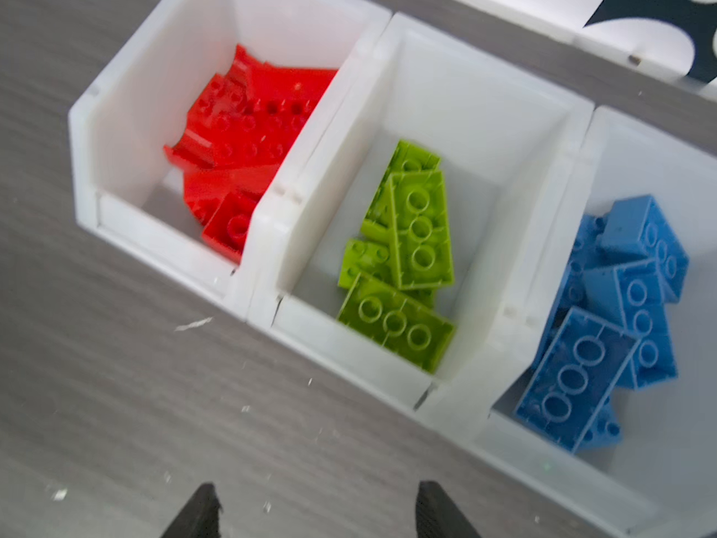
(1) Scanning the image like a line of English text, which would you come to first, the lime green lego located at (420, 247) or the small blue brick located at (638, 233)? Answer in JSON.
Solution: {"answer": "the lime green lego"}
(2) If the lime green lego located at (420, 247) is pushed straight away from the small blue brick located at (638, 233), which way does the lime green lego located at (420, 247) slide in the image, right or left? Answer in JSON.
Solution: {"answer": "left"}
